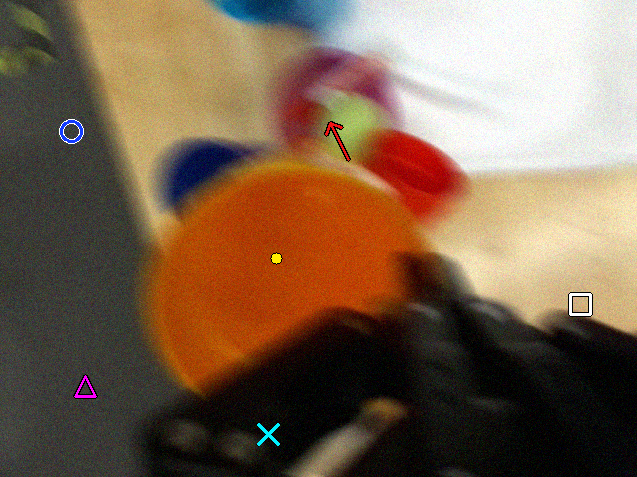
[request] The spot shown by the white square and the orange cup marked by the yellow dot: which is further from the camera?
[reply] The spot shown by the white square.
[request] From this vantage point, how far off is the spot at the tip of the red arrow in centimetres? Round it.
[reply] About 47 centimetres.
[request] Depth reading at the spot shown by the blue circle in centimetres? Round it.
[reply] About 164 centimetres.
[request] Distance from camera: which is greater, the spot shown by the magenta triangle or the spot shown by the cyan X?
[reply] The spot shown by the magenta triangle.
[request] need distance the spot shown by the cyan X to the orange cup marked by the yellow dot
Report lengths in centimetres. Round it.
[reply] About 13 centimetres.
